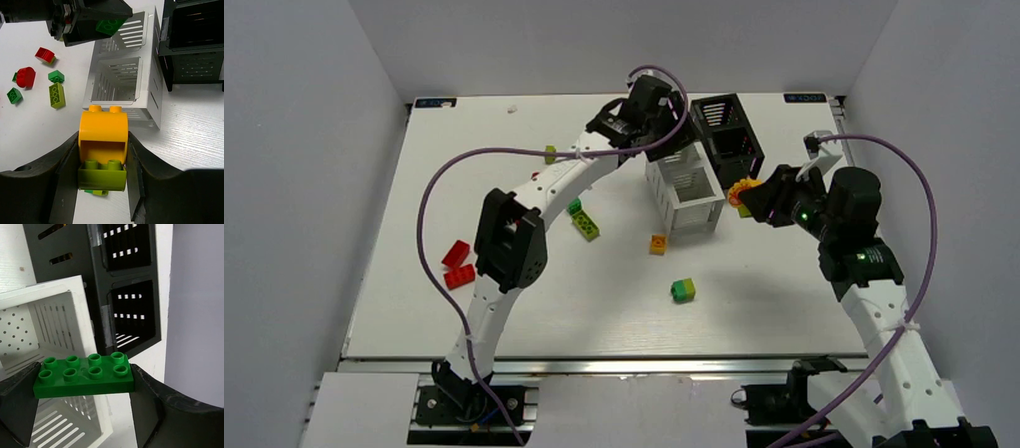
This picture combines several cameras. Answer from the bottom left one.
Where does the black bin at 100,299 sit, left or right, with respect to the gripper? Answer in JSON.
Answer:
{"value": "right"}
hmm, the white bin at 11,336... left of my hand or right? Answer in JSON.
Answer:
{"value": "left"}
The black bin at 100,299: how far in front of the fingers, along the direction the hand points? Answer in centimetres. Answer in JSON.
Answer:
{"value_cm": 7.8}
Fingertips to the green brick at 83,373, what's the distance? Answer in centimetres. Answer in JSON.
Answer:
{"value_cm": 1.8}
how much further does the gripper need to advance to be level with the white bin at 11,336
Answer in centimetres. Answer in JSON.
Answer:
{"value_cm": 8.4}
